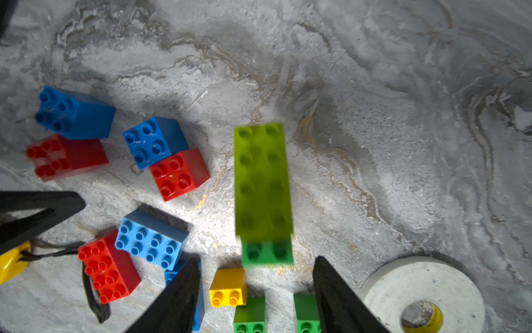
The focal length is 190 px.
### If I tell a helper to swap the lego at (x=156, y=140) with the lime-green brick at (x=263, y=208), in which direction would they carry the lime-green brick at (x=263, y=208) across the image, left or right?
left

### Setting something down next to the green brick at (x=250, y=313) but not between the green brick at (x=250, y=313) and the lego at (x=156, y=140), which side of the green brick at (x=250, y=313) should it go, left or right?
right

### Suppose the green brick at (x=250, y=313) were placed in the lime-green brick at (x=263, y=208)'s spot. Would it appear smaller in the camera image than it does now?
no

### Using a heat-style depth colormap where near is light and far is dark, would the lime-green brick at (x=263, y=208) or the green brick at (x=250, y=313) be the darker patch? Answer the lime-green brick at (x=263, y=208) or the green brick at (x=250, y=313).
the green brick

